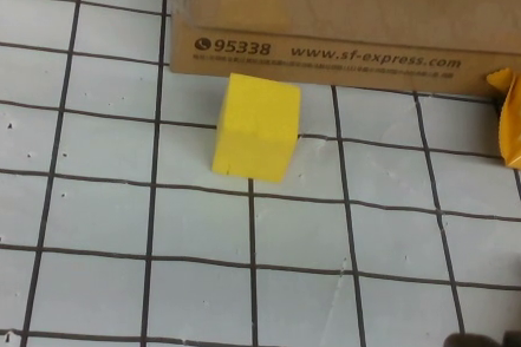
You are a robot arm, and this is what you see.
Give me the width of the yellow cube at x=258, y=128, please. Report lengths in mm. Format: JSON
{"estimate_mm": 37}
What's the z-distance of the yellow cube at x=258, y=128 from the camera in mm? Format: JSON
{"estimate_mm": 335}
